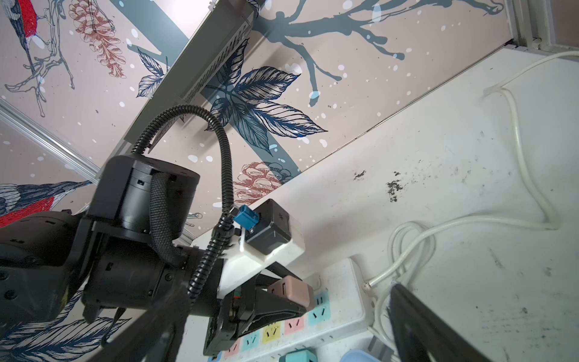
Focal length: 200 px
(1) I'd like to know which is nearer the camera: pixel (x=469, y=310) or pixel (x=67, y=179).
Solution: Pixel (x=469, y=310)
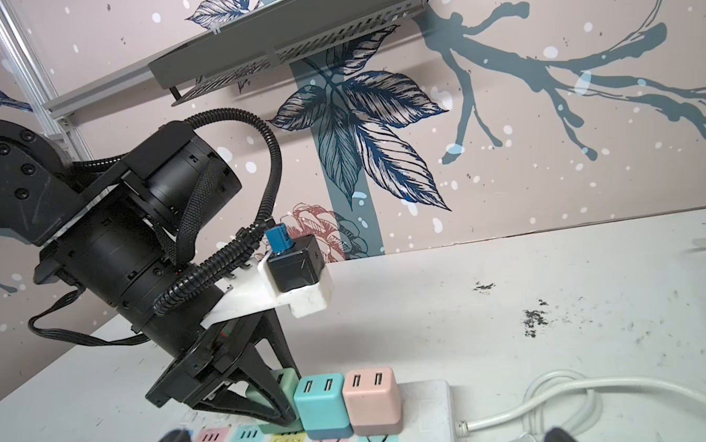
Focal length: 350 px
(2) I'd like to know which is nearer the camera: pixel (x=543, y=163) or pixel (x=203, y=156).
Solution: Pixel (x=203, y=156)
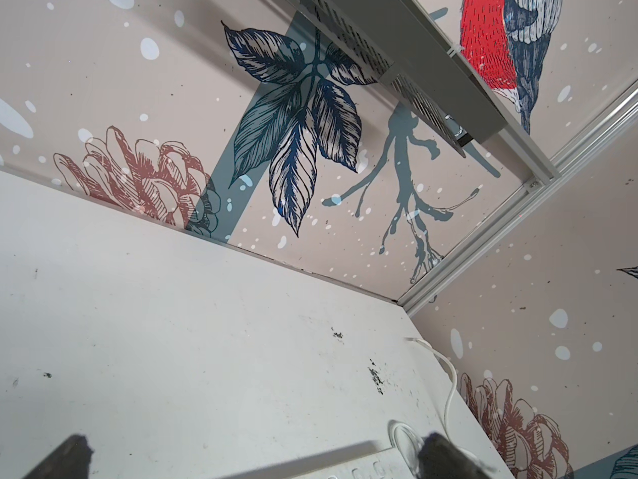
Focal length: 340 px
(3) I'd like to know which is nearer the camera: pixel (x=68, y=85) or pixel (x=188, y=181).
Solution: Pixel (x=68, y=85)
